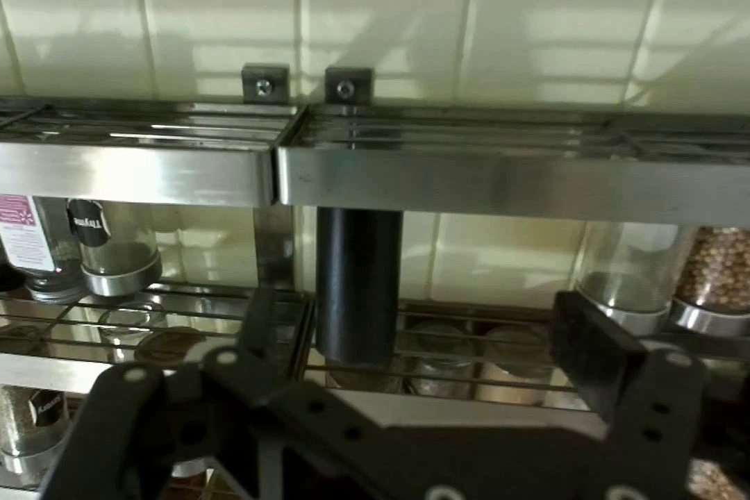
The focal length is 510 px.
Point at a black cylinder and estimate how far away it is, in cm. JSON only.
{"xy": [358, 233], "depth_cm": 22.0}
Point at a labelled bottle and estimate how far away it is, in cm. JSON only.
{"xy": [41, 245], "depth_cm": 28.5}
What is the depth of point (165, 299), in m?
0.34
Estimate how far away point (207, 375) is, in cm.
11.0
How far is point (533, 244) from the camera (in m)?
0.30
